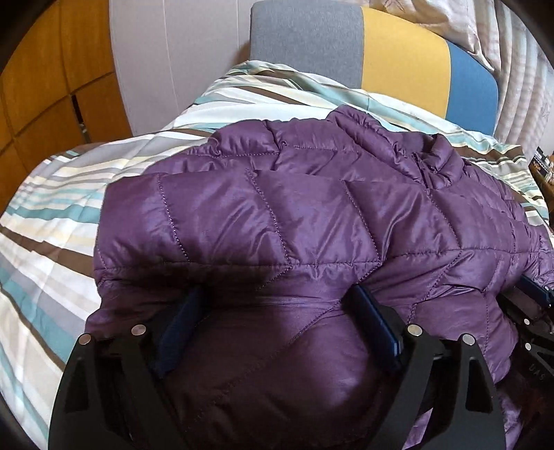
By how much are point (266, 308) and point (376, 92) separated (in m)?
0.770

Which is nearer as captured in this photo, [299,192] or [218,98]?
[299,192]

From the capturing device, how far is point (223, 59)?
0.776m

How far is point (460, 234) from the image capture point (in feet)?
0.320

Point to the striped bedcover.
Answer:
(51, 225)

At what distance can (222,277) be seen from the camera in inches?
3.85

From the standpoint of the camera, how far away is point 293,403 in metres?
0.061

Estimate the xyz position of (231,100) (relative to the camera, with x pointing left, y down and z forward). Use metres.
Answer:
(0.095, -0.268, 0.371)

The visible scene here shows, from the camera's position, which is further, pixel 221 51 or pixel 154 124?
pixel 154 124

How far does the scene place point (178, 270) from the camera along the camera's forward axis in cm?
9.7

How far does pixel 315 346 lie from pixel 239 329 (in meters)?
0.034

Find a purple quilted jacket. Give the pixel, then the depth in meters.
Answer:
(311, 214), 0.108 meters

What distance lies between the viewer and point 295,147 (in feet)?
0.477

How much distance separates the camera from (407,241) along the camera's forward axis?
10.4cm

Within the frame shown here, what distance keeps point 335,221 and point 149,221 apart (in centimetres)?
9.9

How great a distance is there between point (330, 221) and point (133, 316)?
11.2cm

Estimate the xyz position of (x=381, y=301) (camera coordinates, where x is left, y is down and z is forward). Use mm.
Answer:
(-56, 37, 100)

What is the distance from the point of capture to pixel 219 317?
9.5 cm

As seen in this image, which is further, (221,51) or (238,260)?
(221,51)
